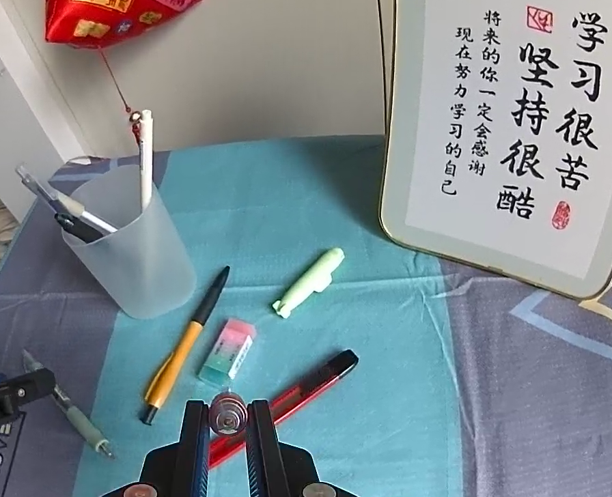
Prompt: Pixel (413, 276) vs the tablecloth at (468, 384), which is nearer the lens? Use a full sentence.
Response: Between pixel (413, 276) and the tablecloth at (468, 384), the one more in the foreground is the tablecloth at (468, 384).

Prompt: From where this photo was taken, how far away is pixel (574, 342)? Use a full sentence.
Response: The z-distance from the camera to pixel (574, 342) is 25.8 cm.

Prompt: Find the distance between pixel (402, 305) and the camera. Use a full sentence.
Response: The distance between the camera and pixel (402, 305) comes out to 29.1 cm.

Prompt: In this picture, how far from the camera is pixel (75, 450)? Use a full sentence.
Response: The range from the camera to pixel (75, 450) is 23.6 cm.

